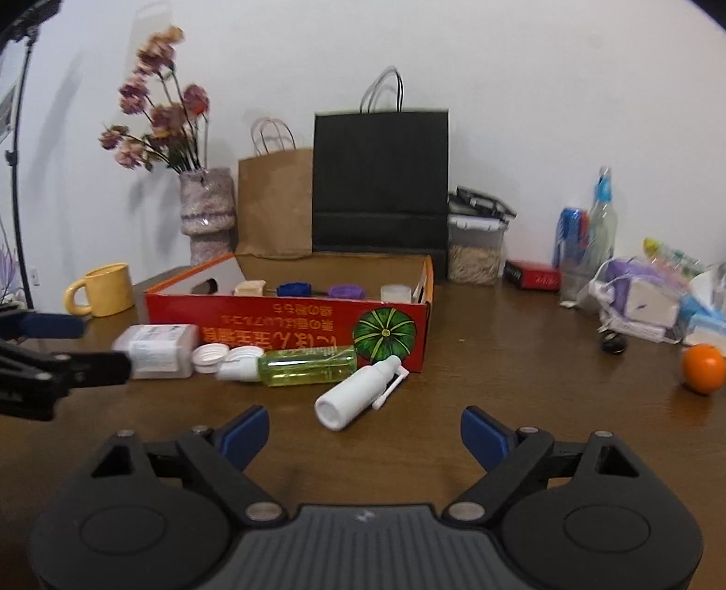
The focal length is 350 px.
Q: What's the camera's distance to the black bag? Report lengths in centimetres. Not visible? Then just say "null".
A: about 60.2 centimeters
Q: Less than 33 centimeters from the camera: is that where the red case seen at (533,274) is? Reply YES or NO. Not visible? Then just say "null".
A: NO
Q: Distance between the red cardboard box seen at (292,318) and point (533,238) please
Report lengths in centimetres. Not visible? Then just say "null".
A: about 56.9 centimeters
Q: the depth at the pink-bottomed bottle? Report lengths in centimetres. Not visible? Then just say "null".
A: null
